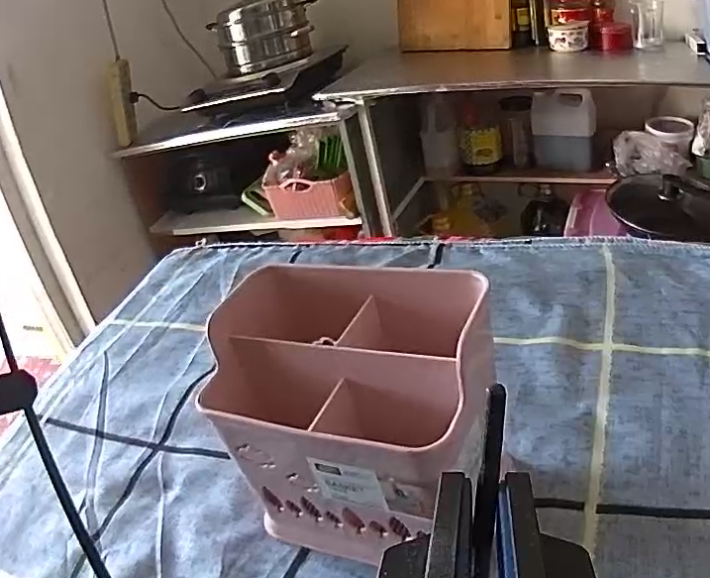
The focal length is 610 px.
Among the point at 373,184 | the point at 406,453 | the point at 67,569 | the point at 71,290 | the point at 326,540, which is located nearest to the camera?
the point at 406,453

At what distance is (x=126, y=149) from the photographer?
61.96 inches

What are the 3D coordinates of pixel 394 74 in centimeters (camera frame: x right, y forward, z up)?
(7.7, 135.5, 49.6)

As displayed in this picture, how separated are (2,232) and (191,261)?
107.0cm

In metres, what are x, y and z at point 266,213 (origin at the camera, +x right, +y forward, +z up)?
(-0.231, 1.563, 0.194)

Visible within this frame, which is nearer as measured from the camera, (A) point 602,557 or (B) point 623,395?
(A) point 602,557

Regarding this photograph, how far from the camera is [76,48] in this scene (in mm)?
1425

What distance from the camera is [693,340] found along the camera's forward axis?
417mm

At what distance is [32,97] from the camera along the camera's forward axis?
1.339 metres

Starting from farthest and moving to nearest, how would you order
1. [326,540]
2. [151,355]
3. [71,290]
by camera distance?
[71,290], [151,355], [326,540]

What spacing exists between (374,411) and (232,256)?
1.466 feet

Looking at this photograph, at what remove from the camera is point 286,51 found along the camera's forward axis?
1469mm

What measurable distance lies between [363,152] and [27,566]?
1145 millimetres

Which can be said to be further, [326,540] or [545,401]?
[545,401]

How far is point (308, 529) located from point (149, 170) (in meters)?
1.559

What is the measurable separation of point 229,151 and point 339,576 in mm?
1463

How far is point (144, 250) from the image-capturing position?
174.4cm

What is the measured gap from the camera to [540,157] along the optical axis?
152.3cm

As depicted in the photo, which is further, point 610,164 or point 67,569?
point 610,164

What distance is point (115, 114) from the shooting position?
156.1cm

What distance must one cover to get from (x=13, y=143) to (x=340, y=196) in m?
0.857

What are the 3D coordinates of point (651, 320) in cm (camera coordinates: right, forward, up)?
(23.7, 45.0, -2.3)

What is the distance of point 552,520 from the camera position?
320 mm
